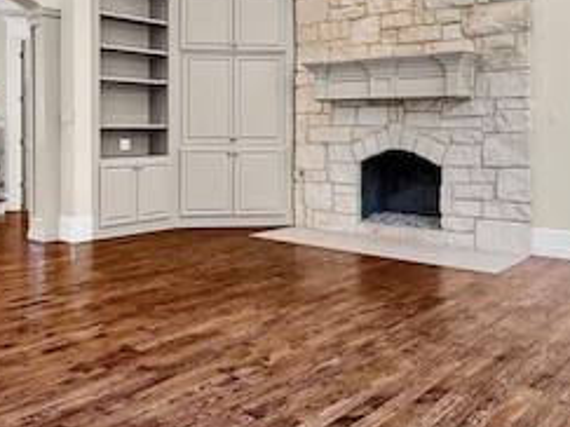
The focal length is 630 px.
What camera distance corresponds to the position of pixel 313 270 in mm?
4715

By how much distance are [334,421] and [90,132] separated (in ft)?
14.1

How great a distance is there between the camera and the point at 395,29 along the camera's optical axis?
5.72 m

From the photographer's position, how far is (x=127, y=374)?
285cm

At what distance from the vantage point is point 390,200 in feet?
21.1

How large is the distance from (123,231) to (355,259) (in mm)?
2392

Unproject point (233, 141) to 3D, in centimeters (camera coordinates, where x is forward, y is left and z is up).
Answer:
(662, 53, 78)

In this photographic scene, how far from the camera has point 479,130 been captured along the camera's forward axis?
5.31m

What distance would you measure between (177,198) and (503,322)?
3980mm

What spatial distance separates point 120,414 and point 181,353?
24.9 inches

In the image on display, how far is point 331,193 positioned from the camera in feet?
21.1

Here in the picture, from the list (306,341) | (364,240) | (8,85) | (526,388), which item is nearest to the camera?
(526,388)

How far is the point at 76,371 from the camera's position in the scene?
9.44ft

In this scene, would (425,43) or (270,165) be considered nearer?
(425,43)

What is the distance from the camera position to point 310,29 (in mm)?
6364

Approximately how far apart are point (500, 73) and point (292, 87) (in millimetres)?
2267

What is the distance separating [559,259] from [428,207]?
1440 millimetres

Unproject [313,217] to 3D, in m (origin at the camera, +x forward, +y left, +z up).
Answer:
(6.57, -0.30, 0.00)

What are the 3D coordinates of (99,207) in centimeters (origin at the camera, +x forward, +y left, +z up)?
(602, 171, 9)

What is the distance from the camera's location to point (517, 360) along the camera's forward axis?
2.94 metres

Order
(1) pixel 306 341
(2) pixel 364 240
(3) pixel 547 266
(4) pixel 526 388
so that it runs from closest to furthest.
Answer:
(4) pixel 526 388 < (1) pixel 306 341 < (3) pixel 547 266 < (2) pixel 364 240

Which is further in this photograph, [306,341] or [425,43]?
[425,43]

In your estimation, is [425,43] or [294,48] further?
[294,48]
